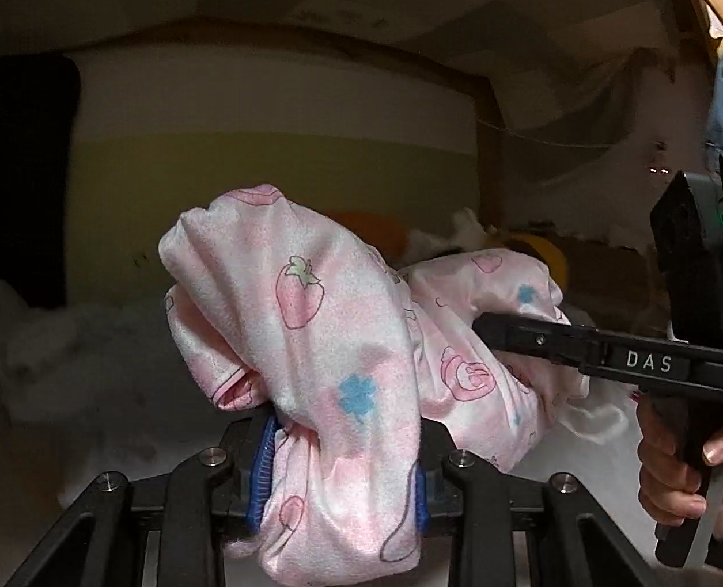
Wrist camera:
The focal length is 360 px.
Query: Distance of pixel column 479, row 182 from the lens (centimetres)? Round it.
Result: Maybe 138 cm.
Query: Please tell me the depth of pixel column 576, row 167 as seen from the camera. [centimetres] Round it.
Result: 98 cm, roughly.
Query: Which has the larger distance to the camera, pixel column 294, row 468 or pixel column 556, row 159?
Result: The farther one is pixel column 556, row 159.
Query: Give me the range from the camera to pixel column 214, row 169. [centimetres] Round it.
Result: 87 cm.
